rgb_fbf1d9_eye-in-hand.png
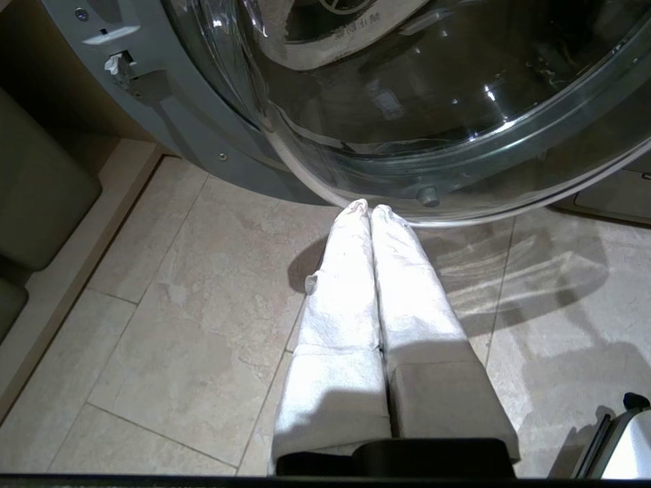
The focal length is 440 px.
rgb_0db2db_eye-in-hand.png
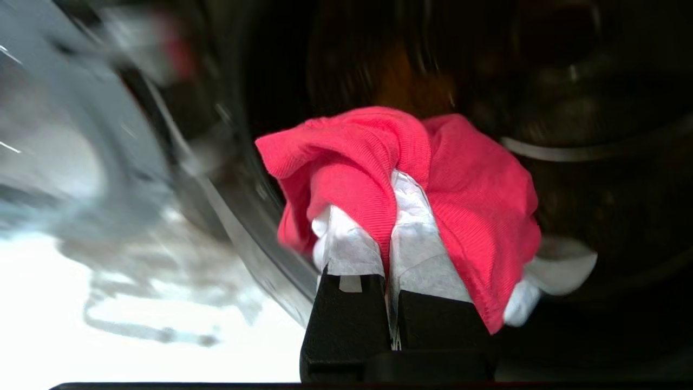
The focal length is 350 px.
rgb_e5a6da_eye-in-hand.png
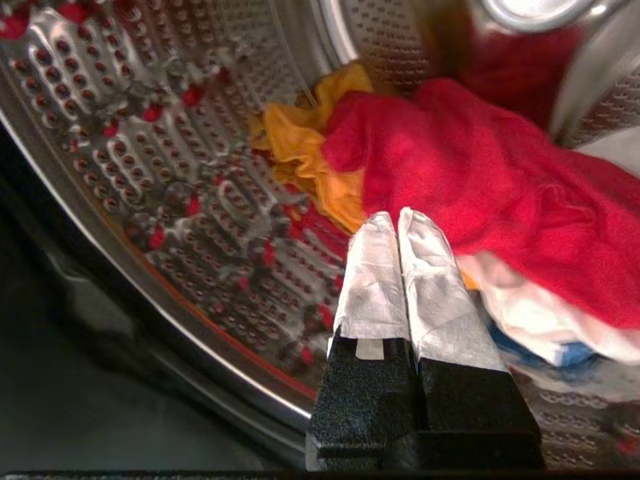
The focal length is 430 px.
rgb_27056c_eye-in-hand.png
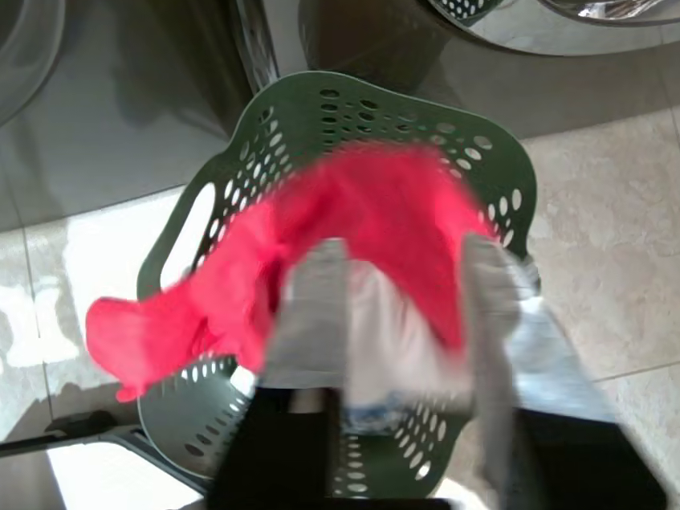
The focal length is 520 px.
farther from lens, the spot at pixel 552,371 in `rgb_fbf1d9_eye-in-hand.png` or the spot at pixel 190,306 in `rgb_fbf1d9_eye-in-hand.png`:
the spot at pixel 190,306 in `rgb_fbf1d9_eye-in-hand.png`
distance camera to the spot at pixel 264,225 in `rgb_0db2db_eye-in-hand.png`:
493 millimetres
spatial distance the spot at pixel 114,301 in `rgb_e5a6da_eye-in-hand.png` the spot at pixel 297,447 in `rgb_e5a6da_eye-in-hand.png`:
126 millimetres
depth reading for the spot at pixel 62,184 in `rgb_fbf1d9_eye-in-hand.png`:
910 millimetres
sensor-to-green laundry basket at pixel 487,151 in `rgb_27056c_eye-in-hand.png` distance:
506 millimetres
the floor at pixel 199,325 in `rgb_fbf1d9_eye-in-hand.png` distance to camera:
851 millimetres
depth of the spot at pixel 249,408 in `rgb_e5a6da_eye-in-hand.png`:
247 millimetres
